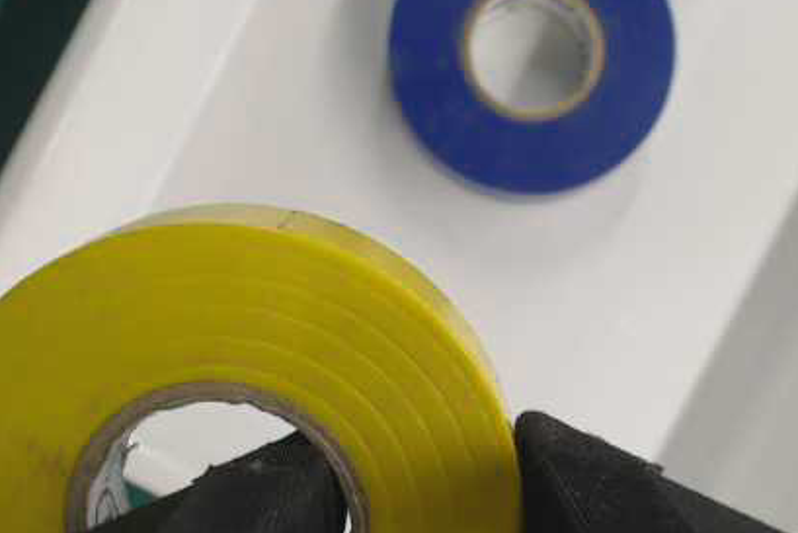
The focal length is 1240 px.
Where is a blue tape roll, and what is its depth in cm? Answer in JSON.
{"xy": [521, 155], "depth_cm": 32.5}
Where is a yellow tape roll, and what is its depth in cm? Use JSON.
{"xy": [279, 307], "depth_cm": 12.1}
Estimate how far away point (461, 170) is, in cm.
32.6
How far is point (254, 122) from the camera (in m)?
0.342
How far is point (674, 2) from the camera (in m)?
0.343
